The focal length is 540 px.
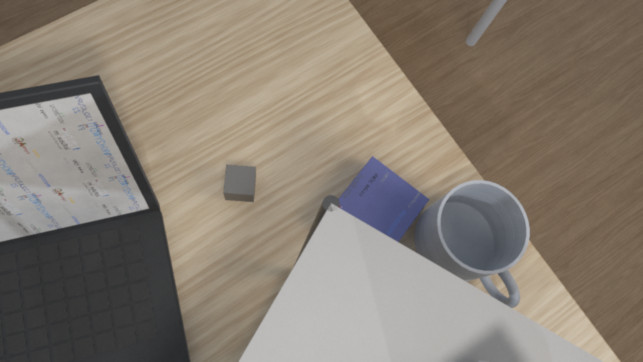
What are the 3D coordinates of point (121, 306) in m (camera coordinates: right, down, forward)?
(-0.189, 0.119, 0.509)

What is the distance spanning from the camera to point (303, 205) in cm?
56.7

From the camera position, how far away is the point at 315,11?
63.3 cm

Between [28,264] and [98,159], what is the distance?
15.0 cm

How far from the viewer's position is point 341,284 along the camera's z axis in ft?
0.815

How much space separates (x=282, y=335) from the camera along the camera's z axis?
23.9 centimetres

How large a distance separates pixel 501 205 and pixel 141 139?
0.377 m

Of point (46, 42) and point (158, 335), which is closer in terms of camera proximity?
point (158, 335)

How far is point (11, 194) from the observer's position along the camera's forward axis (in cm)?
45.1

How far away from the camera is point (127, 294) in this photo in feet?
1.676

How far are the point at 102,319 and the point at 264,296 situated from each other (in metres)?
0.153

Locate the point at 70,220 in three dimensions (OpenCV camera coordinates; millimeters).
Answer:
(-237, 38, 508)

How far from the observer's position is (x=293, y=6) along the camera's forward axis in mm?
632

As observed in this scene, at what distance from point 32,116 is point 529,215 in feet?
3.964

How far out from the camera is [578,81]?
1463 millimetres

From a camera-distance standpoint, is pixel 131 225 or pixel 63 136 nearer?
pixel 63 136

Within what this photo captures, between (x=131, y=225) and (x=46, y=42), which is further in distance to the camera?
(x=46, y=42)
